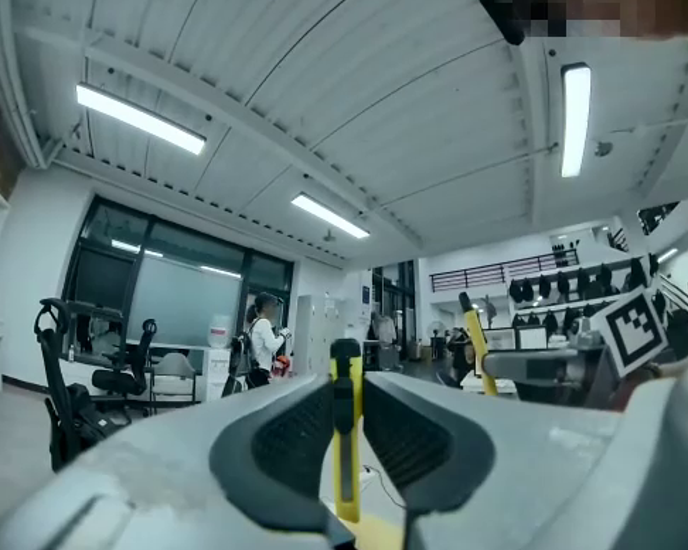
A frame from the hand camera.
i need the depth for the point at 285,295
4.00 m.
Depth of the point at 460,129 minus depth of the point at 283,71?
0.40 m.
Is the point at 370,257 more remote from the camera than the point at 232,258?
Yes.
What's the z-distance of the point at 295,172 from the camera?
2.18 m.
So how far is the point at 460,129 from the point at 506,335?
1.95 m.
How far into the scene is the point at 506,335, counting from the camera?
1.76 m.
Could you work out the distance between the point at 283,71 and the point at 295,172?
1.11 m.
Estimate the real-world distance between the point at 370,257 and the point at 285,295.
1.88 m.
